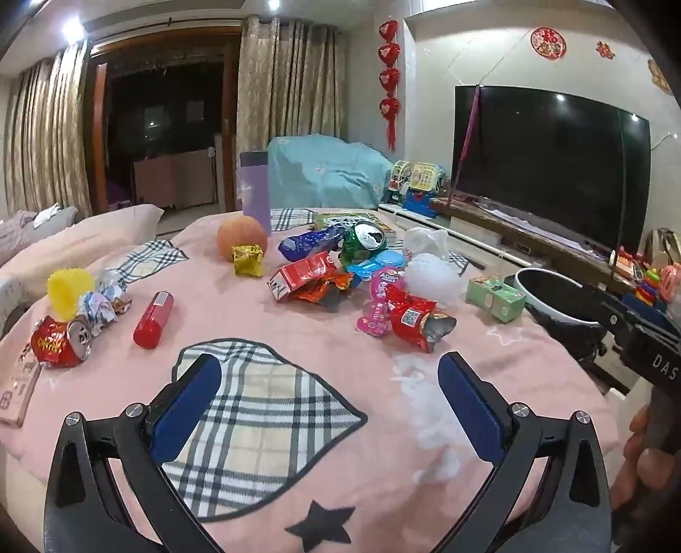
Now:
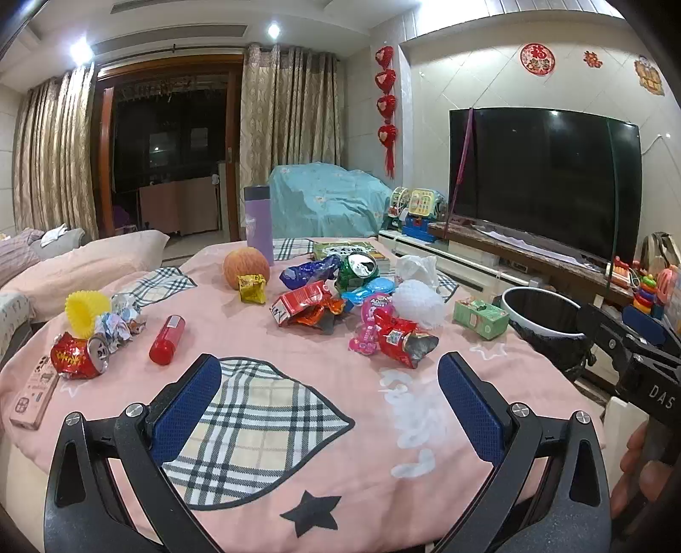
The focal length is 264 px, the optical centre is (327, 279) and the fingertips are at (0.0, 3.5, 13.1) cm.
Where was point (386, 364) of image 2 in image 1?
[399, 347]
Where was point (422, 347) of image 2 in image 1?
[437, 329]
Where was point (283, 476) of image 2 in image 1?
[286, 483]
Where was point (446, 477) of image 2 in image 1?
[470, 479]
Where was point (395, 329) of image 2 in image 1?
[411, 308]
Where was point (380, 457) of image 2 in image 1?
[398, 459]
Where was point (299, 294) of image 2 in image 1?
[300, 266]
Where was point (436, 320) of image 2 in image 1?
[452, 299]
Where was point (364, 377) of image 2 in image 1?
[376, 362]
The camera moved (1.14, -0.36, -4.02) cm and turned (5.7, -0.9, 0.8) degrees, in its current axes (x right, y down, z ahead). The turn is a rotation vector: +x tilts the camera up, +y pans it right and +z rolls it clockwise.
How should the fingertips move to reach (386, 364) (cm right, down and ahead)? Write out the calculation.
Match in image 1: (399, 347)
Lens distortion: small
Without the rotation = (399, 347) rotated by (-5.7, 0.9, -0.8) degrees = (407, 375)
Shift in x = 407 − 386 = 21 px
Pixels from centre = 407 − 327 = 80 px
Depth = (focal length × move right − pixels from centre × move ahead) / shift = (264 × 1.14 − 80 × (-4.02)) / 21 = (300.96 − (-321.6)) / 21 = 622.56 / 21 = 29.6 cm
Right of the camera ≈ 7.0 cm
Down from the camera ≈ 10.1 cm
Offset = (right, down, depth) − fingertips = (7.0, 10.1, 29.6) − (0.0, 3.5, 13.1) = (7.0, 6.6, 16.5) cm
If I closed now, would that point be between the fingertips? no
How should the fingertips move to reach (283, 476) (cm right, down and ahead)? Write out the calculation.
Match in image 1: (286, 483)
Lens distortion: significant, but it mostly cancels in the depth
Without the rotation = (286, 483) rotated by (-5.7, 0.9, -0.8) degrees = (290, 529)
Shift in y = 529 − 476 = 53 px
Pixels from centre = 529 − 279 = 250 px
Depth = (focal length × move down − pixels from centre × move ahead) / shift = (264 × (-0.36) − 250 × (-4.02)) / 53 = (-95.04 − (-1005)) / 53 = 909.96 / 53 = 17.2 cm
Right of the camera ≈ -3.7 cm
Down from the camera ≈ 16.4 cm
Offset = (right, down, depth) − fingertips = (-3.7, 16.4, 17.2) − (0.0, 3.5, 13.1) = (-3.7, 12.9, 4.1) cm
If I closed now, would that point be between the fingertips? no
